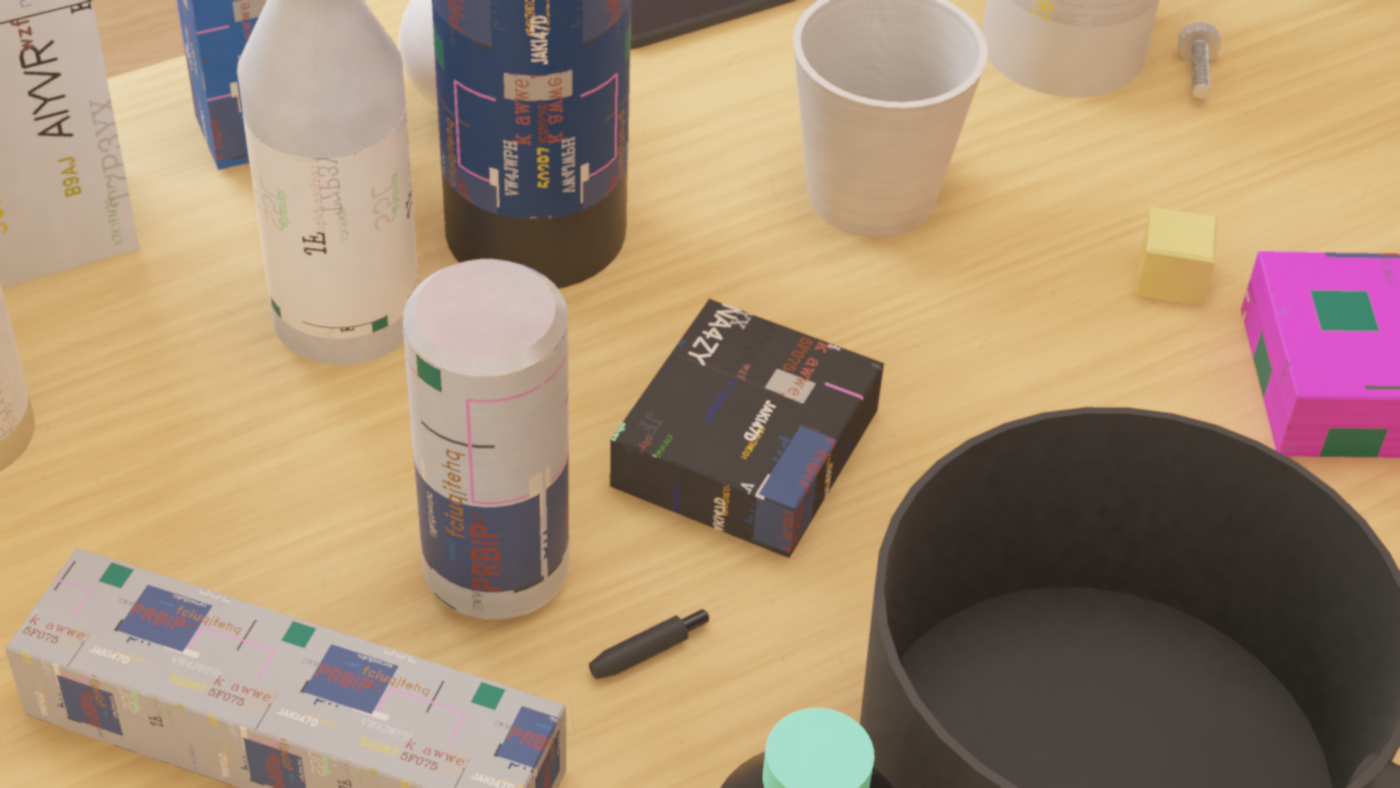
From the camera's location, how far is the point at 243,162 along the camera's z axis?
976mm

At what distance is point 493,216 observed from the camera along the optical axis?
906 mm

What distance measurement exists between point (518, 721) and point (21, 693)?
17.3cm

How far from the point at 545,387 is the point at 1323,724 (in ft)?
0.96

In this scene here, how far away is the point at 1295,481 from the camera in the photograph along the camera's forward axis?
0.76 m

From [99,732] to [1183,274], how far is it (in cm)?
45.8

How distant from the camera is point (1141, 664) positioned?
31.92 inches

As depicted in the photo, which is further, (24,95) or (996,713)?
(24,95)

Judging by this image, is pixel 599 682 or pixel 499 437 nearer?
pixel 499 437

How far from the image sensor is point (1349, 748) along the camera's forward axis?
2.503 ft

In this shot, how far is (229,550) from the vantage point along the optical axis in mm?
835

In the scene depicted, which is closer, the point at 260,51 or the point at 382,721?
the point at 382,721

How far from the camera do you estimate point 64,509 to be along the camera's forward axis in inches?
33.28

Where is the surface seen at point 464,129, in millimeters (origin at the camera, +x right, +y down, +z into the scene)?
(-91, -102, 882)

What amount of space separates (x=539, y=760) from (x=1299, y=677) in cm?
26.8

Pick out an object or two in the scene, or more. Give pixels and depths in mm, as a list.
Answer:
- cup (881, 142): 913 mm

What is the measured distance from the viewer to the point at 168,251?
0.94 meters

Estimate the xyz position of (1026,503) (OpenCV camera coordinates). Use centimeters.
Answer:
(11.3, 3.8, 79.5)
